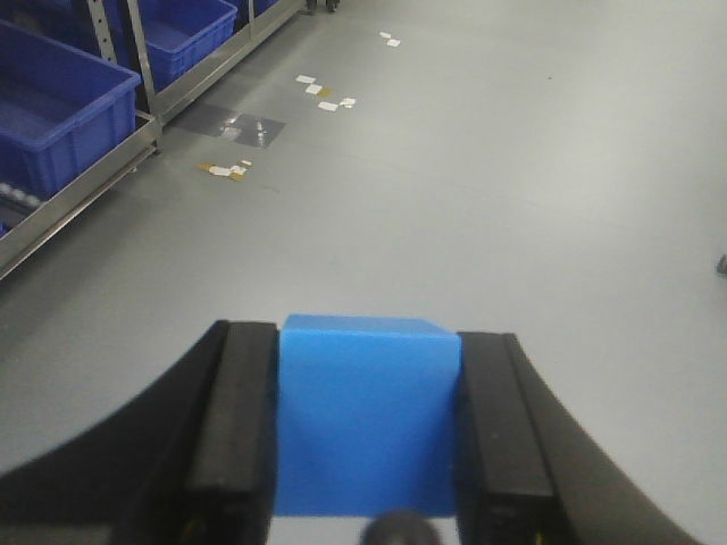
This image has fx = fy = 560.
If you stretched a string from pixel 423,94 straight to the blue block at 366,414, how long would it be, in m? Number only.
2.41
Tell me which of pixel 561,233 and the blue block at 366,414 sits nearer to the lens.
blue block at 366,414
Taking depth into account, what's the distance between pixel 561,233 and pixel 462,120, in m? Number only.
0.75
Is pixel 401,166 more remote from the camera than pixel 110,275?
Yes
